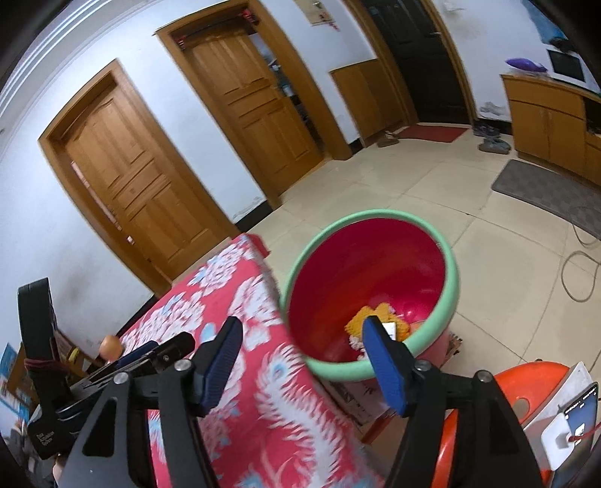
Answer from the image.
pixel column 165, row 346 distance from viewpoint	147 millimeters
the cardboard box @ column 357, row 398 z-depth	388 millimeters
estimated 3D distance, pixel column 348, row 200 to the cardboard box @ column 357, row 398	1336 millimeters
